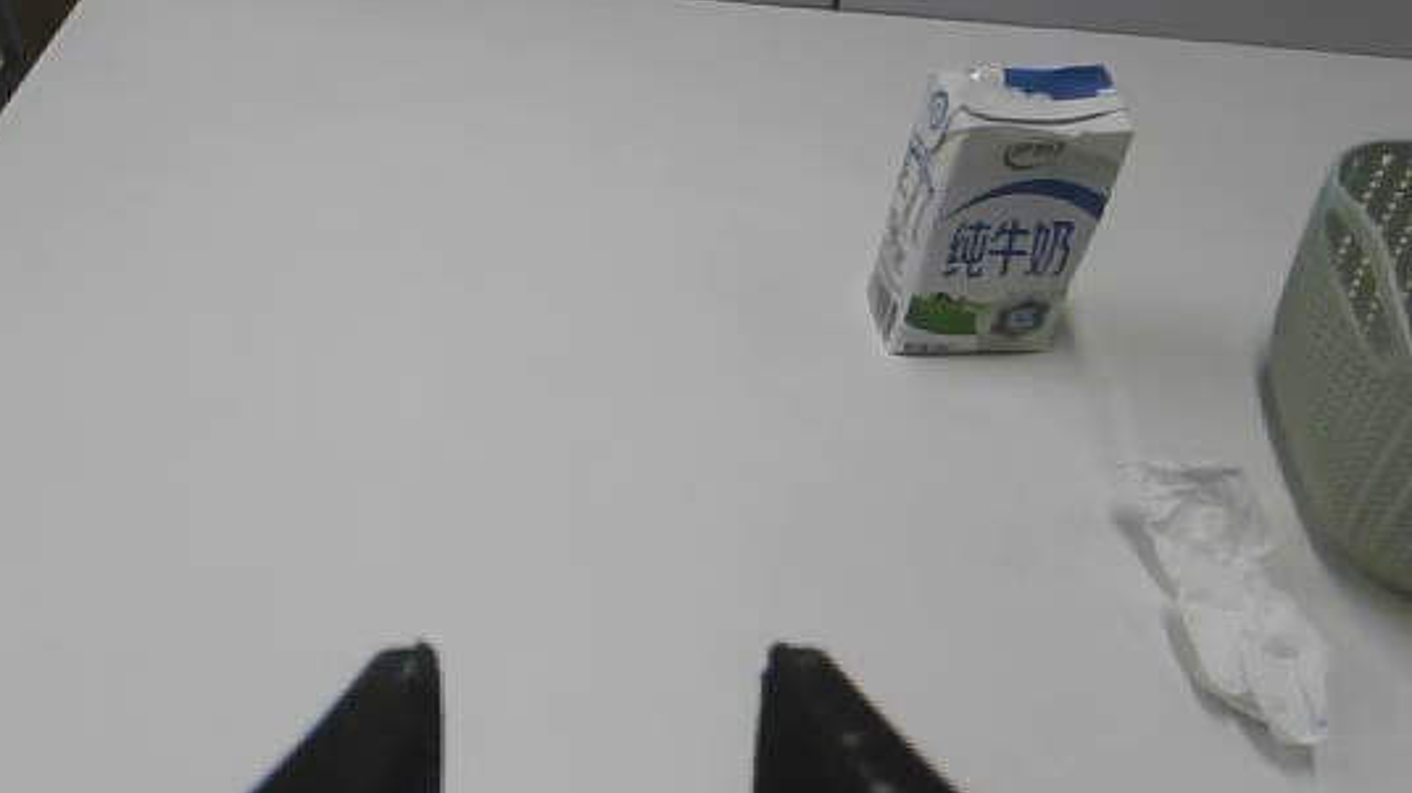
Query: Not the length, the width: how wide is the blue-and-white milk carton seen at 997,209 (cm)?
Result: Probably around 7.4 centimetres.
Query: Can you tell how far the basket seen at 1352,388 is from the camera (cm)?
Result: Estimated at 42.5 centimetres.
Query: If you measured the blue-and-white milk carton seen at 997,209 with a tape, what would you get along its longest side (cm)?
Result: Roughly 11.5 centimetres.
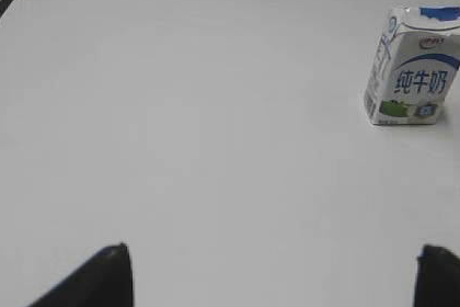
Query: Can you tell how far the blue-and-white milk carton seen at 415,67 is from the camera (cm)?
Result: Estimated at 47.3 centimetres.
